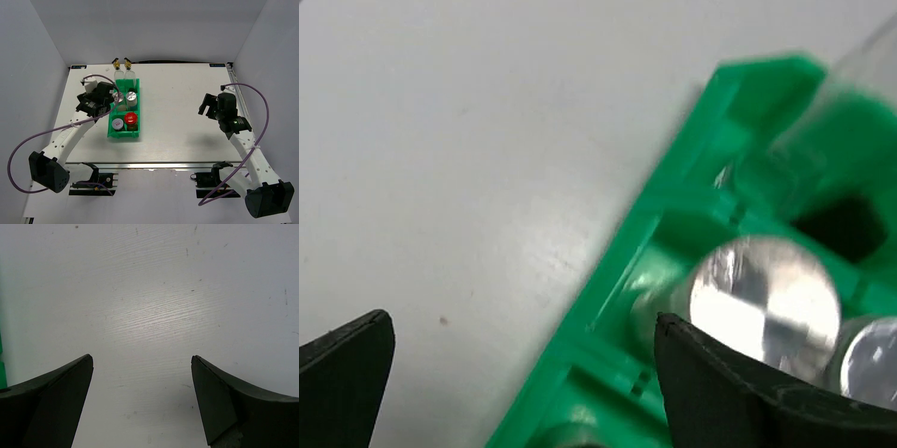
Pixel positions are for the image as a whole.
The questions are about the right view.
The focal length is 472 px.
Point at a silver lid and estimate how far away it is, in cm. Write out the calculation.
Position in the image: (763, 303)
Edges: (700, 264), (837, 333)
Size in pixels = √((837 - 700)² + (333 - 264)²) = 153 px
Actual size ≈ 6.6 cm
Depth = focal length · actual size / size in pixels = 472 · 6.6 / 153 = 20.4 cm
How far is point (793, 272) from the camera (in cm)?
20.4
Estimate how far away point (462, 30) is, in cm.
38.5
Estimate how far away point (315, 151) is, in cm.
36.6
